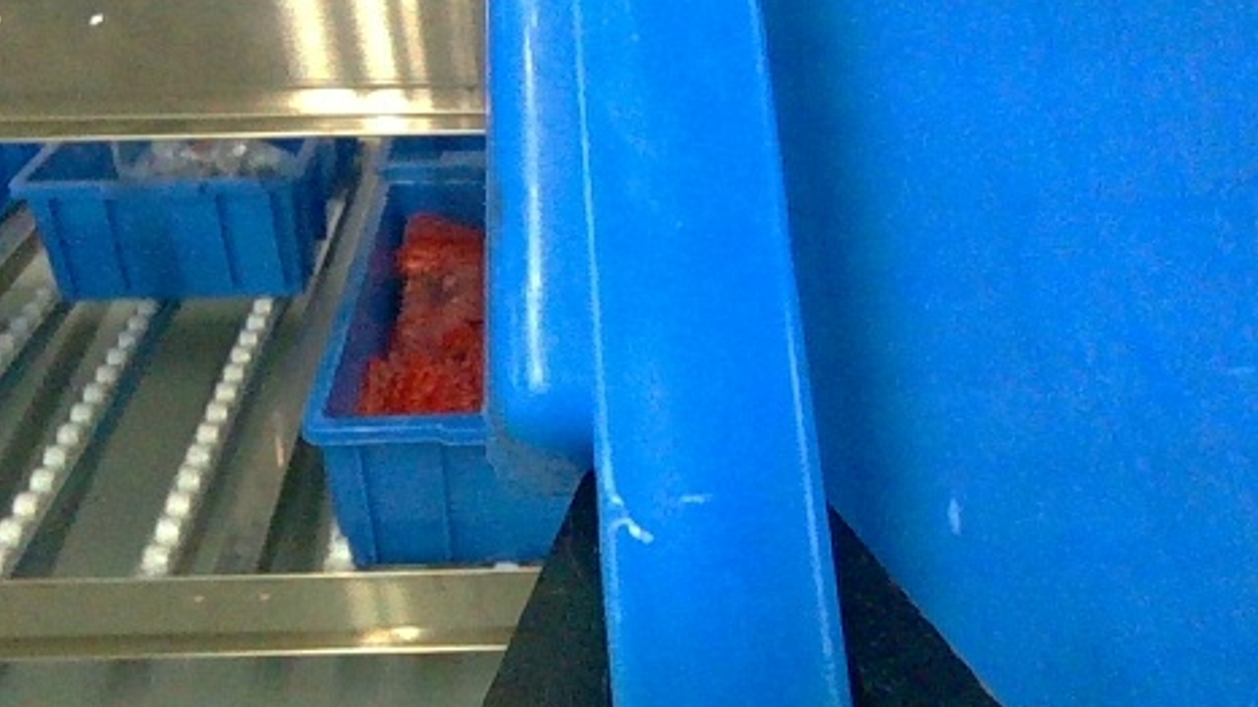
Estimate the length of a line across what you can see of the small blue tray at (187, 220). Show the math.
Real size: about 33.7 cm
Edge pixels: (39, 222), (317, 219)
Size in pixels = sqrt((317 - 39)^2 + (222 - 219)^2) = 278 px
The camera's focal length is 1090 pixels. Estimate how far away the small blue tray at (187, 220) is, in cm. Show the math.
Distance = focal length * real size / size in pixels = 1090 * 33.7 / 278 = 132.1 cm
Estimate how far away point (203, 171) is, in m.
1.37
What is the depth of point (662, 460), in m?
0.07
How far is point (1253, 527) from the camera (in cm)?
22.3
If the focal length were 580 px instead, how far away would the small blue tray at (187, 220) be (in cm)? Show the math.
Distance = focal length * real size / size in pixels = 580 * 33.7 / 278 = 70.3 cm
